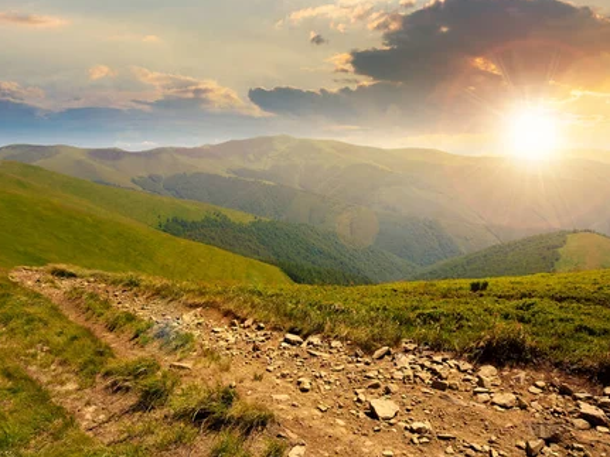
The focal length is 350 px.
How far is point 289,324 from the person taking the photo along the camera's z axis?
13.3 metres

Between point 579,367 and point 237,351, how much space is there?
375 inches

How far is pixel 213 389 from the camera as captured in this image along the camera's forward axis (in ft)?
27.8

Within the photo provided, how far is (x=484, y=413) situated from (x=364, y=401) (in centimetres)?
257

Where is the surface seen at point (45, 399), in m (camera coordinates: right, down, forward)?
(-7.06, 4.69, 8.71)

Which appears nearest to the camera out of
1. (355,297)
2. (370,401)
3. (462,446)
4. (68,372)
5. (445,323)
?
(462,446)

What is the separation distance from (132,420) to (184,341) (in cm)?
418

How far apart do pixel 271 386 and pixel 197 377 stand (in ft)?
7.17

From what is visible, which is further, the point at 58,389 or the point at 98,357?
the point at 98,357

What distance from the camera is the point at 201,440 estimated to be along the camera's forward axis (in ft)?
23.1

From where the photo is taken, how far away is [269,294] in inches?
756

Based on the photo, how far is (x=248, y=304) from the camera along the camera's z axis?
603 inches

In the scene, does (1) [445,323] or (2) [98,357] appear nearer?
(2) [98,357]

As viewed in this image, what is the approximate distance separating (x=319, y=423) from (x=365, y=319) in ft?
22.2

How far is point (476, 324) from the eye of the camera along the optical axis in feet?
44.5

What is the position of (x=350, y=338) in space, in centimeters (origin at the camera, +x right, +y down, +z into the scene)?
(146, 381, 1199)

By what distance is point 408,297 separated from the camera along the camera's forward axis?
24.1 m

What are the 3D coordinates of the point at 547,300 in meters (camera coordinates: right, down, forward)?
(14.17, 4.39, 22.14)

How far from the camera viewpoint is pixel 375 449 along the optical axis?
6959 mm

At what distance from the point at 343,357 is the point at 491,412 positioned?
411 centimetres

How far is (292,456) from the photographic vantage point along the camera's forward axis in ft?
21.4

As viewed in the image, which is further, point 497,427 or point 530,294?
point 530,294

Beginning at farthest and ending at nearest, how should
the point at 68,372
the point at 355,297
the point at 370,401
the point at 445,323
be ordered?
the point at 355,297, the point at 445,323, the point at 68,372, the point at 370,401
